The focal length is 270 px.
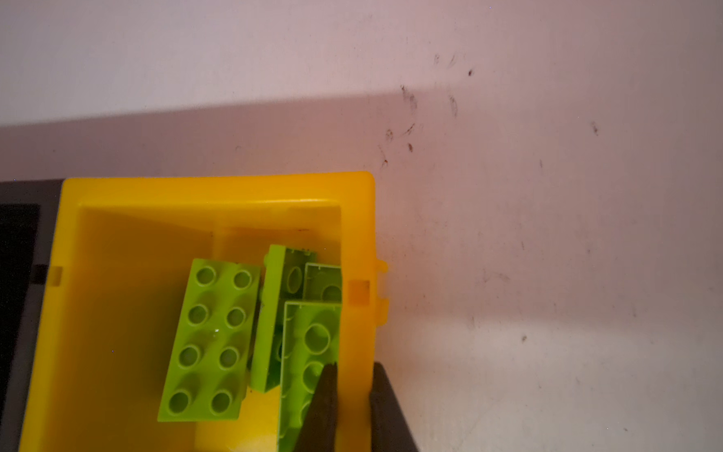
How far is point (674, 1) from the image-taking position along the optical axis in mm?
153

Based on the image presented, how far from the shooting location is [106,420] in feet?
0.361

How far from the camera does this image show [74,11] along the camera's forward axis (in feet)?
0.723

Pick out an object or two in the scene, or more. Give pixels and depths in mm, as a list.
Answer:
- yellow bin [208,189]: 99 mm

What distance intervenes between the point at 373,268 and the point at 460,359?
9.1cm

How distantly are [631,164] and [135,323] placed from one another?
0.829 feet

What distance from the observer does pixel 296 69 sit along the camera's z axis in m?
0.181

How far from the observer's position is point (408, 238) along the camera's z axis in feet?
0.514

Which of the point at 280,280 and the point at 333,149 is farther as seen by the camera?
the point at 333,149

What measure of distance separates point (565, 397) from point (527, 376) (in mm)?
18

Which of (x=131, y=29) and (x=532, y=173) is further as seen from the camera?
(x=131, y=29)

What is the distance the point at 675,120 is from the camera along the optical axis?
0.477 feet

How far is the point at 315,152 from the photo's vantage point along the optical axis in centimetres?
17.1

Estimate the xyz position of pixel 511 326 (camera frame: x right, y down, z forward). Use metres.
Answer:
(0.076, 0.048, 0.144)

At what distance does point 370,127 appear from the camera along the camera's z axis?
16.8cm

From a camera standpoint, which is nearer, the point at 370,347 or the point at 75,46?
the point at 370,347

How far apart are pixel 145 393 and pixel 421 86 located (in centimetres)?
20.9

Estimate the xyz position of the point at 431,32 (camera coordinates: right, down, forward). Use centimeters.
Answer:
(4.3, -11.3, 17.1)
